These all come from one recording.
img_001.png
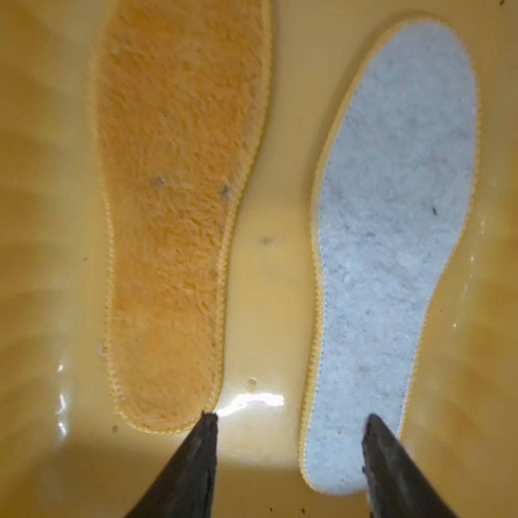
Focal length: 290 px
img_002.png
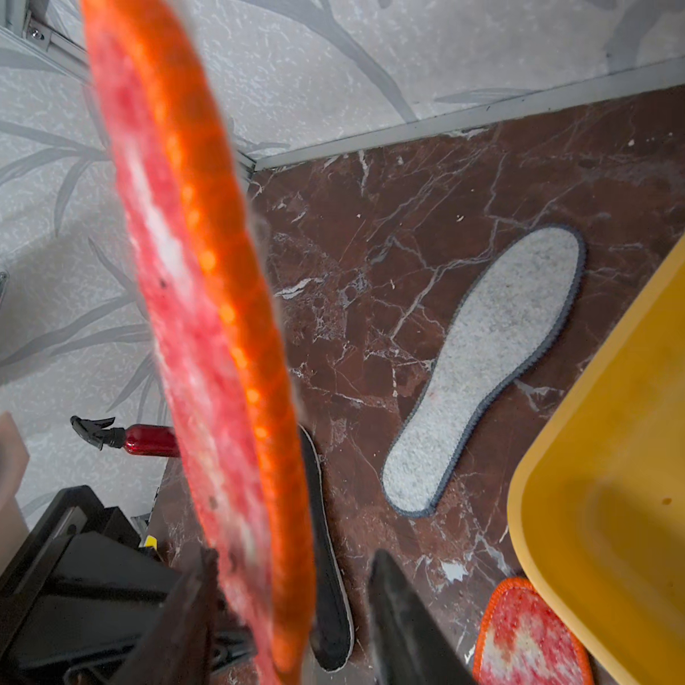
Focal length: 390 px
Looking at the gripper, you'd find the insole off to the right in this shot.
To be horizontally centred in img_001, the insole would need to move left.
